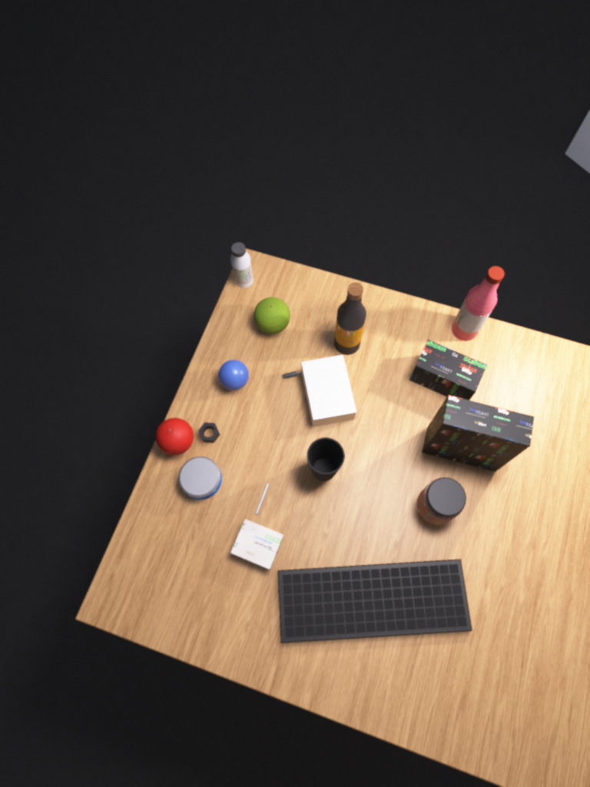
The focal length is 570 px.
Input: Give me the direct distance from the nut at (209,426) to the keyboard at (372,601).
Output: About 482 millimeters
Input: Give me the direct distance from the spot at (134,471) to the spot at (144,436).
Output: About 133 millimeters
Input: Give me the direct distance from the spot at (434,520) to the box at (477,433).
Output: About 205 millimeters
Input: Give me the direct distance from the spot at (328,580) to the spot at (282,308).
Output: About 575 millimeters
